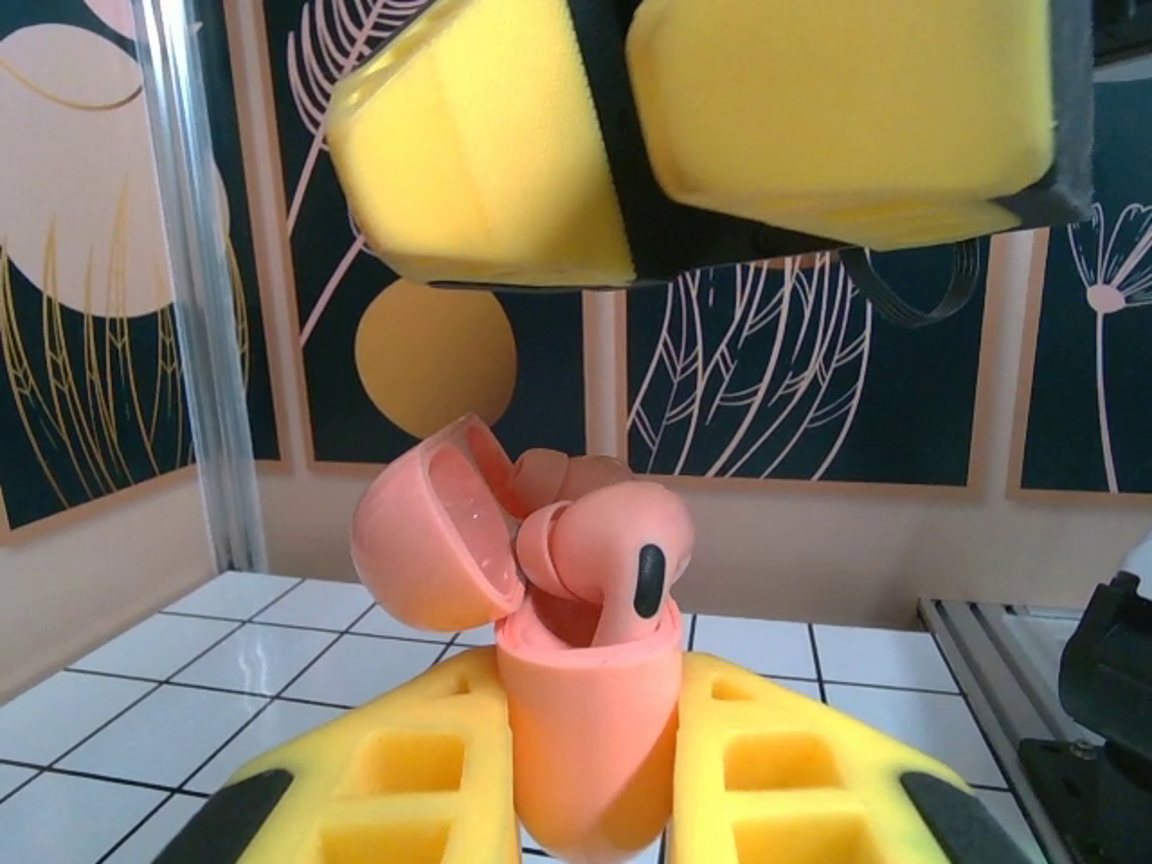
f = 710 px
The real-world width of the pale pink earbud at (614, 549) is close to 2.0 centimeters.
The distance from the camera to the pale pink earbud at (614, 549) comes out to 8.3 centimeters.
